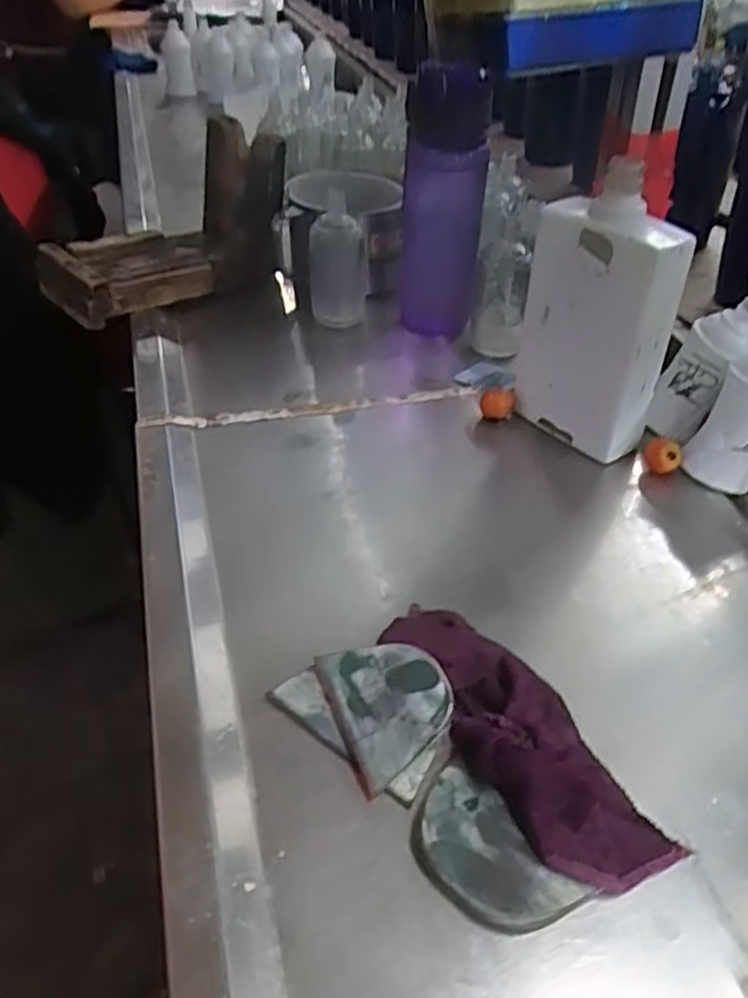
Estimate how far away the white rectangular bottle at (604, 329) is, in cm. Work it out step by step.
Edge pixels: (640, 162), (563, 442)
Real size ≈ 22.2 cm
Apparent size = √((640 − 563)² + (442 − 162)²) = 290 px
Focal length ≈ 770 px
Depth = focal length × real size ÷ apparent size = 770 × 22.2 ÷ 290 = 58.9 cm
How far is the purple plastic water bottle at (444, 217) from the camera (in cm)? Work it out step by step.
Edge pixels: (453, 62), (435, 337)
Real size ≈ 25.6 cm
Apparent size = √((453 − 435)² + (337 − 62)²) = 276 px
Depth = focal length × real size ÷ apparent size = 770 × 25.6 ÷ 276 = 71.4 cm
